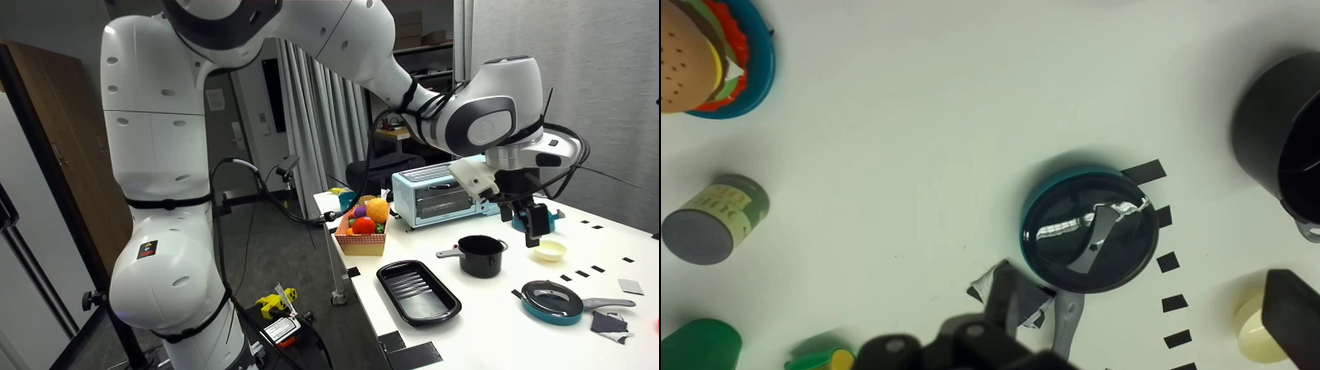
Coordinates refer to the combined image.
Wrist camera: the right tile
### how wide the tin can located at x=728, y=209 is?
4.5 cm.

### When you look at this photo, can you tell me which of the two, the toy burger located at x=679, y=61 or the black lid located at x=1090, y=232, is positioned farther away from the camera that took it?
The black lid.

